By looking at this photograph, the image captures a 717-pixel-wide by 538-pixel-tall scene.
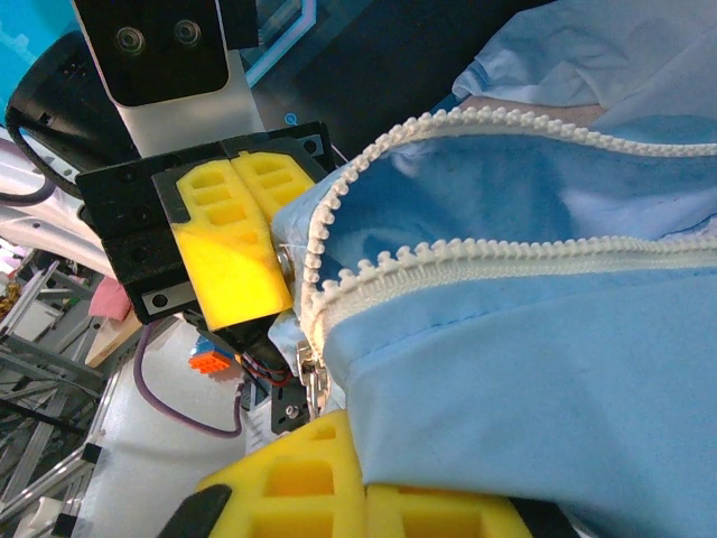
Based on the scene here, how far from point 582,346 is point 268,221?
80 mm

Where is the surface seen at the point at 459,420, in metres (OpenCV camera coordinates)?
(0.014, 0.021, 0.063)

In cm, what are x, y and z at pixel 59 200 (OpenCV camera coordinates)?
(-21.5, -5.3, 31.1)

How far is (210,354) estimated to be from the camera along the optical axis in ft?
1.97

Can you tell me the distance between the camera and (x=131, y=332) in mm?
916

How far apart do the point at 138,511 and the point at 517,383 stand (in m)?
0.65

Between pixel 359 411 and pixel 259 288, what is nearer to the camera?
pixel 359 411

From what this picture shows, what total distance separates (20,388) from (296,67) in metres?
3.97

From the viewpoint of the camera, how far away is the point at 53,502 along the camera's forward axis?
71.1 centimetres

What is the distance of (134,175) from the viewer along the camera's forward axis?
15.1 cm

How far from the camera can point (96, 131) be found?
210mm

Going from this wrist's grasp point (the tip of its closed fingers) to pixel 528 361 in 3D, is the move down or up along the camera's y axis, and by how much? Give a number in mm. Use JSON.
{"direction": "up", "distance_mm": 21}

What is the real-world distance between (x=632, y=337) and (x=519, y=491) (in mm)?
32

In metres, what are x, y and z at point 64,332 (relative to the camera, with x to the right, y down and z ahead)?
(-2.422, 0.482, 3.557)

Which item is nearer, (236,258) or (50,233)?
(236,258)

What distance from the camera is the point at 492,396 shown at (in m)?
0.07

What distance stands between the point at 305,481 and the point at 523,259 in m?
0.06

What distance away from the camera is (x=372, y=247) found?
0.09 m

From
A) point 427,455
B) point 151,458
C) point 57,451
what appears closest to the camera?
point 427,455

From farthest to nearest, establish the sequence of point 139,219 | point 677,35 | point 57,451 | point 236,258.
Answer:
point 57,451 > point 677,35 > point 139,219 > point 236,258

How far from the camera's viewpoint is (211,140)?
0.17 metres

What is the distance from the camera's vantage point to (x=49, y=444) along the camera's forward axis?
3.23m

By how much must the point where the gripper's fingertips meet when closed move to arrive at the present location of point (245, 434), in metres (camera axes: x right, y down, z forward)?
(-0.133, 0.150, 0.409)

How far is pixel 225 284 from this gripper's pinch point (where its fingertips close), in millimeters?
53

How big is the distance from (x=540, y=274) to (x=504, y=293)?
0.034ft

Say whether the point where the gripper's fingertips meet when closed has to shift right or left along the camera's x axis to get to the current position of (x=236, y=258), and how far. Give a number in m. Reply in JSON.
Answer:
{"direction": "left", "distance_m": 0.032}

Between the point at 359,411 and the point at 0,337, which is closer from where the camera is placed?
the point at 359,411
